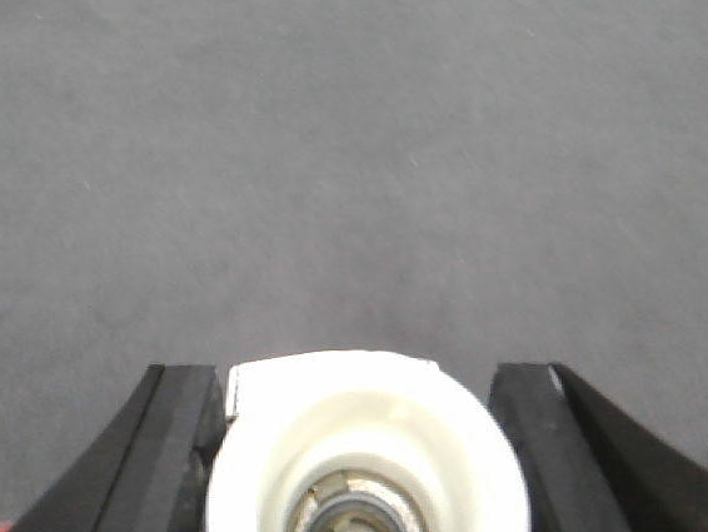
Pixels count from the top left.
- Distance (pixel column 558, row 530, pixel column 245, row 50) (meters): 0.576
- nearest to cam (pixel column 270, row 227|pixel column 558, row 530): pixel column 558, row 530
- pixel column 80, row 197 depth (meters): 0.473
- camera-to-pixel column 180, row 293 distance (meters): 0.422
